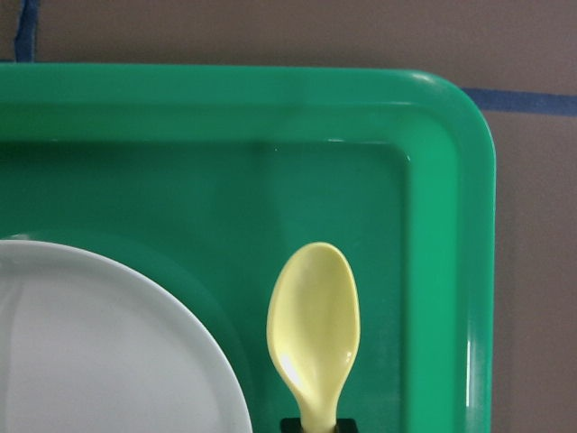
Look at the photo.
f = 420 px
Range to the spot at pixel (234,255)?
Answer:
In camera coordinates, the spot at pixel (234,255) has a depth of 7.5 in.
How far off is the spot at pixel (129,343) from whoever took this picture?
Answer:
Along the camera's viewing axis, the spot at pixel (129,343) is 7.1 in out.
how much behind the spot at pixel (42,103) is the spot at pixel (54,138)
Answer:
With the spot at pixel (42,103) set to zero depth, the spot at pixel (54,138) sits at 1.1 in.
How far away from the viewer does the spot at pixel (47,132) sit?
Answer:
The depth of the spot at pixel (47,132) is 6.8 in.
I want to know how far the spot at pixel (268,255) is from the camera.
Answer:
Along the camera's viewing axis, the spot at pixel (268,255) is 7.6 in out.
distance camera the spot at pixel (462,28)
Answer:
Along the camera's viewing axis, the spot at pixel (462,28) is 7.7 in out.
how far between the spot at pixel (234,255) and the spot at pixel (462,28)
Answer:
The real-world distance between the spot at pixel (234,255) and the spot at pixel (462,28) is approximately 5.9 in.
